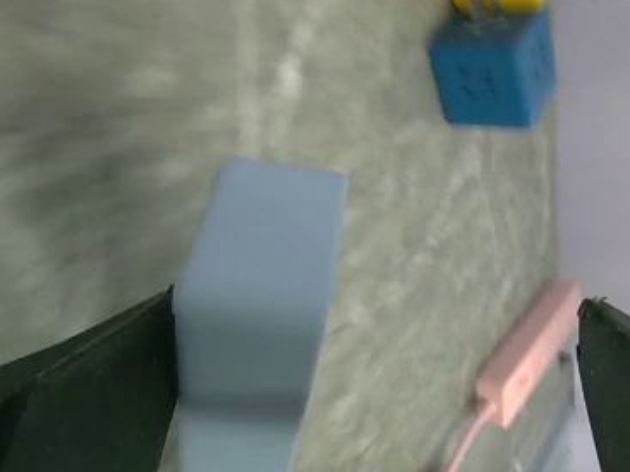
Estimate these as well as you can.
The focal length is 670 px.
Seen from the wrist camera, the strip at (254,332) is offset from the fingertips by 2.1 cm to the left.
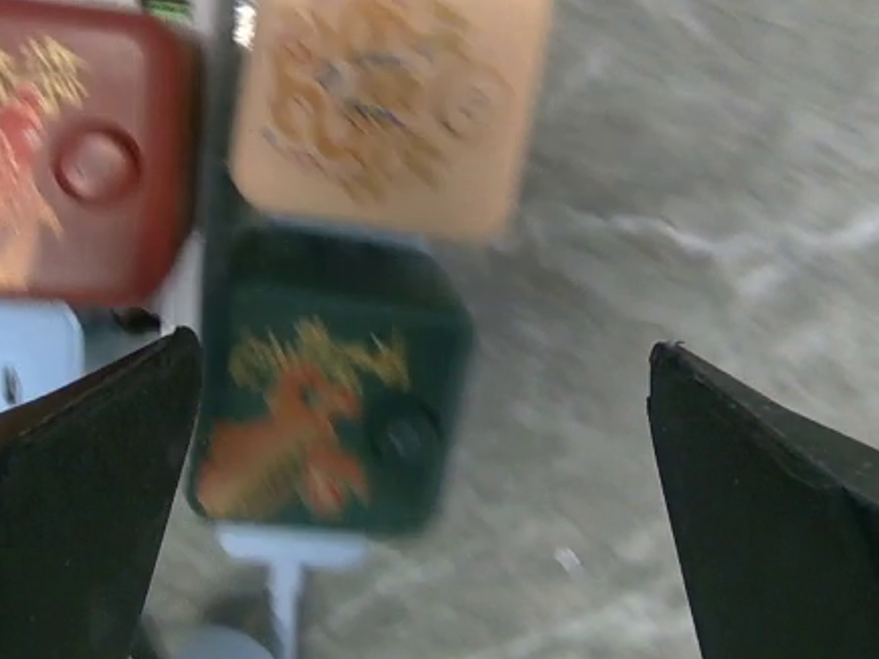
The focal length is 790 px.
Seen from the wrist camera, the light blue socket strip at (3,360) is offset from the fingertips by 8.8 cm to the left.
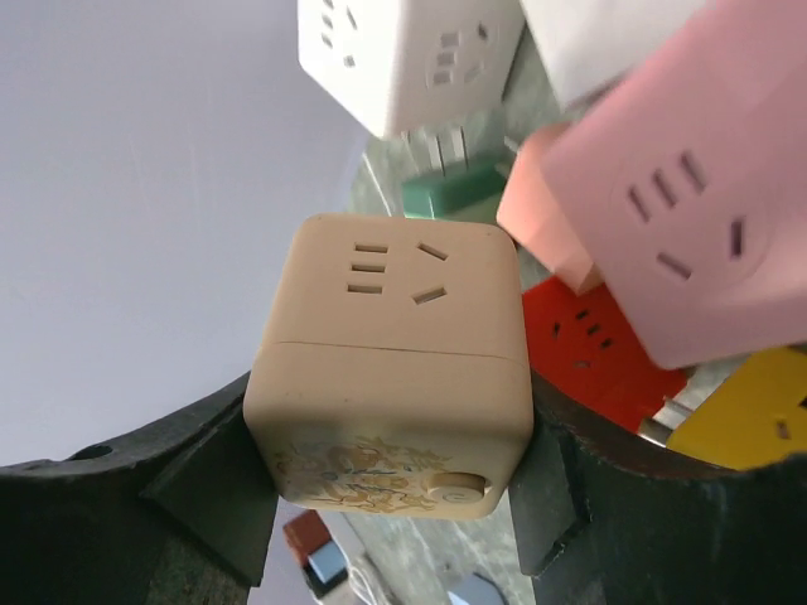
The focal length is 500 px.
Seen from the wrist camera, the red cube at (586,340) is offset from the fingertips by 6.4 cm to the right.
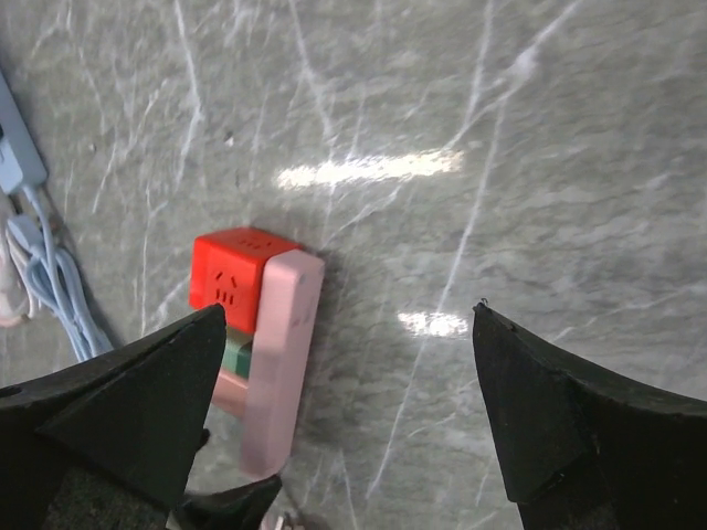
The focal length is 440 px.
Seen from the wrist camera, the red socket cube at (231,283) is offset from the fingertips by 8.8 cm to the left.
